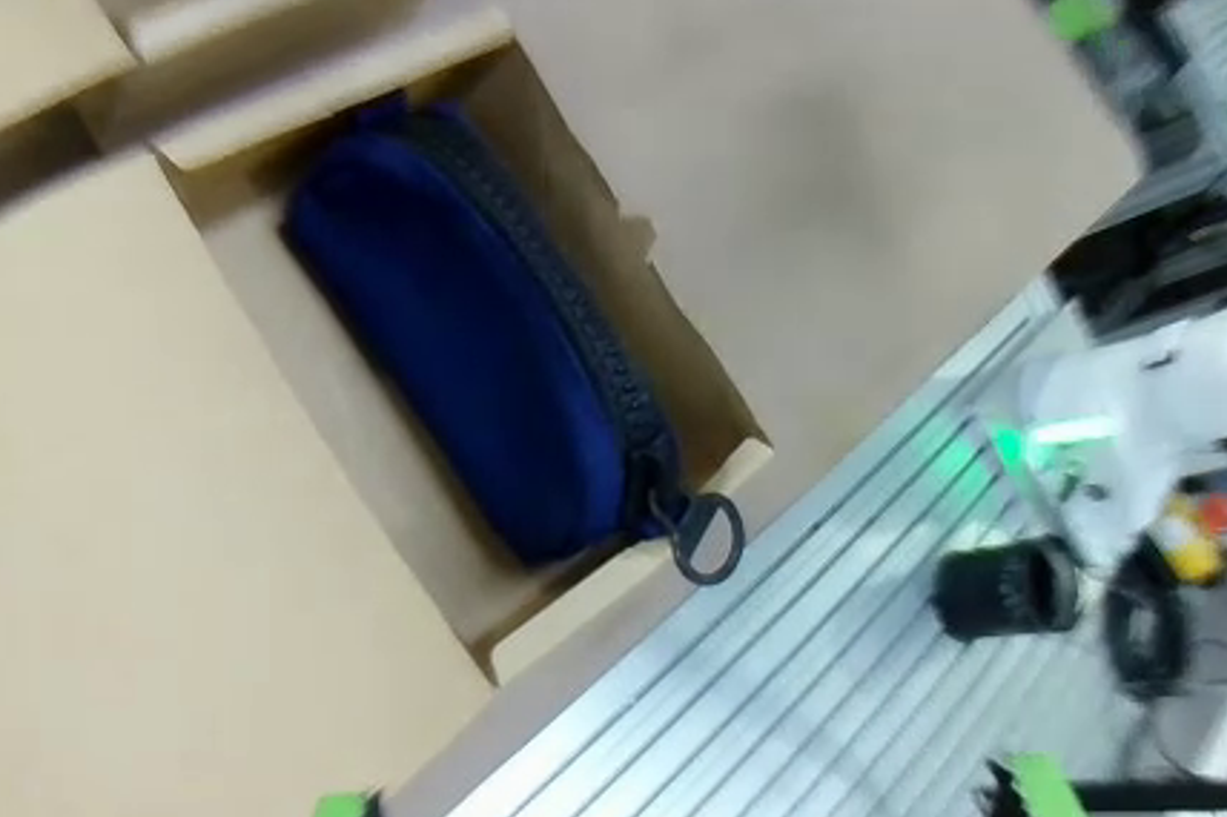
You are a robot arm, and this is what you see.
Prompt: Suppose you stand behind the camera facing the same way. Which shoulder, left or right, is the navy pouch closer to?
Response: left

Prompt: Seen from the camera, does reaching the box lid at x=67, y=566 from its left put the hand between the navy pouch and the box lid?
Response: no

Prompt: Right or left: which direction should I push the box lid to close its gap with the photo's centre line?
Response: right

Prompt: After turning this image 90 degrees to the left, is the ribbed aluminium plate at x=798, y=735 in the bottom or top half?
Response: top

